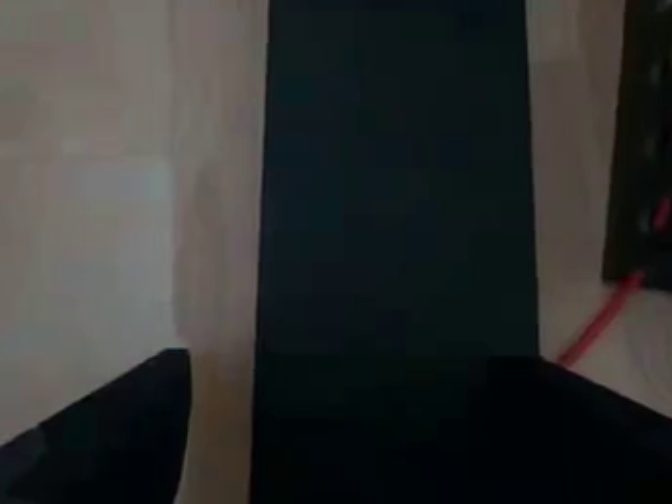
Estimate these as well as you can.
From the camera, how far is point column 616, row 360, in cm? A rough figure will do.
~13cm

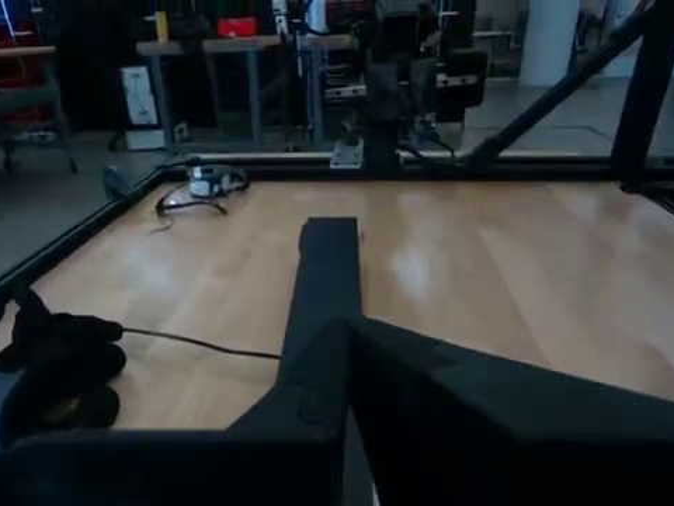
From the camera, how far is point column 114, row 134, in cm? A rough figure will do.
~436cm

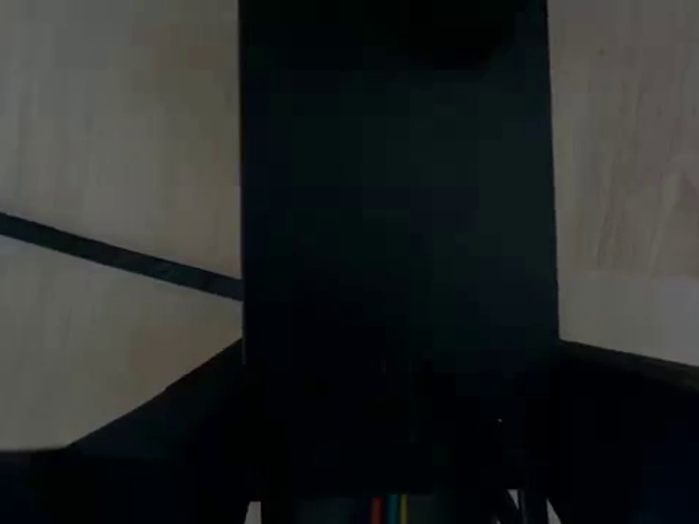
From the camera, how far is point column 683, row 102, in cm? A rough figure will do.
~13cm

